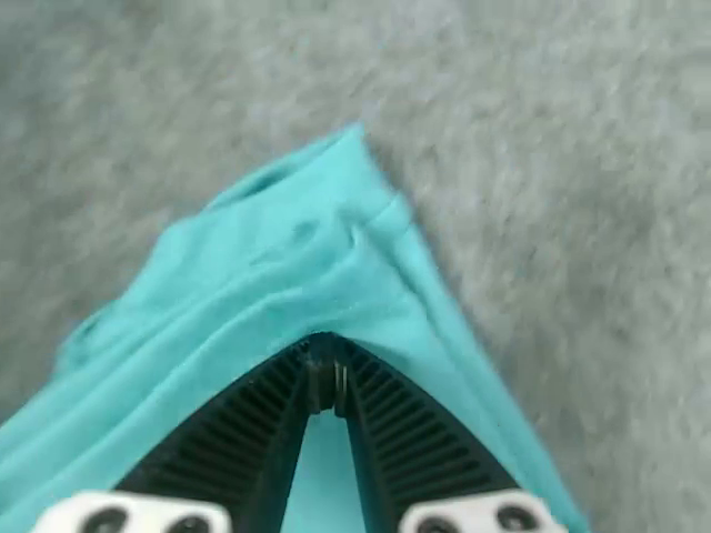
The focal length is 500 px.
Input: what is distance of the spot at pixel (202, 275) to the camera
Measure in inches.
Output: around 5.0 in
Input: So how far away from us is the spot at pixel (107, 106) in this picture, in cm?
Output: around 12.6 cm
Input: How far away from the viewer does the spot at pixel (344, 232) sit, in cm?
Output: around 12.7 cm
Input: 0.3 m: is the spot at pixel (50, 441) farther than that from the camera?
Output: no
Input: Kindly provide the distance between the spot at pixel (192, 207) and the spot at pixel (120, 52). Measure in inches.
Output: around 1.6 in
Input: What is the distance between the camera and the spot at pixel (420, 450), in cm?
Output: around 9.1 cm
